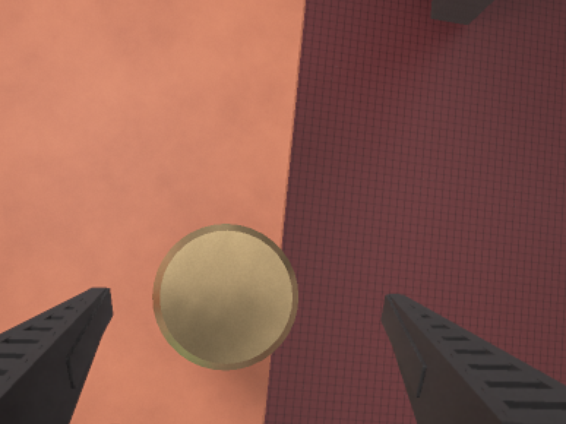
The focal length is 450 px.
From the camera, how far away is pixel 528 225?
1.118m

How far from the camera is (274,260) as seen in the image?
22.9 cm

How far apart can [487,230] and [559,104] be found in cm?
36.3

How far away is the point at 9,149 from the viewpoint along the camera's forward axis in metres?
0.316

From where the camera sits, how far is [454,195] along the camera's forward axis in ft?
3.588

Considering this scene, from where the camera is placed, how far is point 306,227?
1.013 metres

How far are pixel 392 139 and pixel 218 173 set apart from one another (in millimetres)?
811

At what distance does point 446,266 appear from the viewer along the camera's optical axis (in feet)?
3.483

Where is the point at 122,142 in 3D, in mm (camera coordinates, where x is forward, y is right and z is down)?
(332, -119, -50)

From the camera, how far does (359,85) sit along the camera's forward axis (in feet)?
3.582

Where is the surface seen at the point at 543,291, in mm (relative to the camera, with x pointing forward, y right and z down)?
(1098, 601, 192)

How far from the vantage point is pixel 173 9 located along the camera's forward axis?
0.357m
